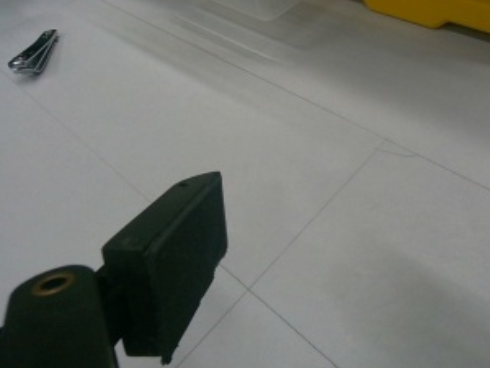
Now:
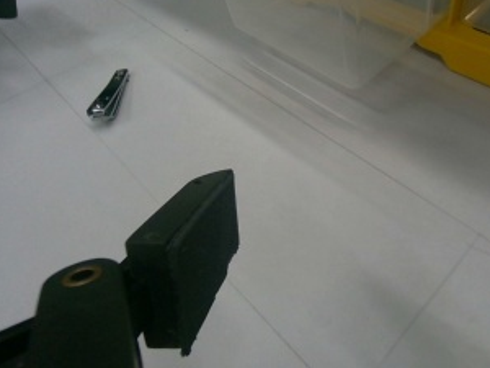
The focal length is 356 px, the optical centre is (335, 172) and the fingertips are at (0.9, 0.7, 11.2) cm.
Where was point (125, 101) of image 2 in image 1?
[53, 57]
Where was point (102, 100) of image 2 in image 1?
[25, 54]
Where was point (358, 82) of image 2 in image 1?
[271, 13]
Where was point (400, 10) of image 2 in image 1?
out of view
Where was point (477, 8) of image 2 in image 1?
out of view
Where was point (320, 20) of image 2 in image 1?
out of view
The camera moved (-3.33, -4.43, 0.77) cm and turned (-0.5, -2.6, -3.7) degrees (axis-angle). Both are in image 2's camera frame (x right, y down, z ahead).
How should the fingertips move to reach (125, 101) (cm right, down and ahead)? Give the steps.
Match in image 1: (53, 57)
Lens distortion: small
Corrected for the turn = (53, 57) rotated by (0.5, 2.6, 3.7) degrees = (85, 41)
Shift in y = 41 - 101 = -60 px
Pixels from centre = 41 - 172 = -131 px
Depth = (focal length · move down - pixels from centre · move ahead) / shift = (356 · (-4.43) - (-131) · 0.77) / (-60) = (-1577.08 - (-100.87)) / (-60) = -1476.21 / (-60) = 24.6 cm
Right of the camera = (x - centre x) · depth / focal length = (125 - 335) · 24.6 / 356 = -14.5 cm
Down from the camera = (y - centre y) · depth / focal length = (101 - 172) · 24.6 / 356 = -4.9 cm
From the fingertips = (right, down, depth) - fingertips = (-14.5, -4.9, 24.6) - (0.9, 0.7, 11.2) = (-15.4, -5.6, 13.4) cm
If I closed now, would that point be between the fingertips? no
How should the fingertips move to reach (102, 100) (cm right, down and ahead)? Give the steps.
Match in image 1: (25, 54)
Lens distortion: small
Corrected for the turn = (25, 54) rotated by (0.5, 2.6, 3.7) degrees = (59, 36)
Shift in y = 36 - 100 = -64 px
Pixels from centre = 36 - 172 = -136 px
Depth = (focal length · move down - pixels from centre · move ahead) / shift = (356 · (-4.43) - (-136) · 0.77) / (-64) = (-1577.08 - (-104.72)) / (-64) = -1472.36 / (-64) = 23.0 cm
Right of the camera ≈ -15.2 cm
Down from the camera ≈ -4.7 cm
From the fingertips = (right, down, depth) - fingertips = (-15.2, -4.7, 23.0) - (0.9, 0.7, 11.2) = (-16.1, -5.4, 11.8) cm
If I closed now, would that point be between the fingertips? no
